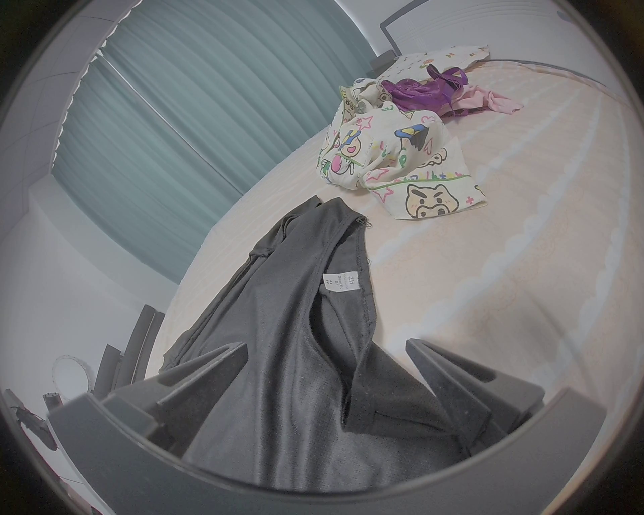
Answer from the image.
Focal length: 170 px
**From where the camera sits, does point 186,231 lie nearer than point 224,249?
[A] No
[B] Yes**
[A]

**For point 293,106 and point 299,170, which is farther from the camera?
[A] point 293,106
[B] point 299,170**
[A]

**Distance of point 376,403 from camera < 5 centimetres?
[A] Yes
[B] No**
[B]

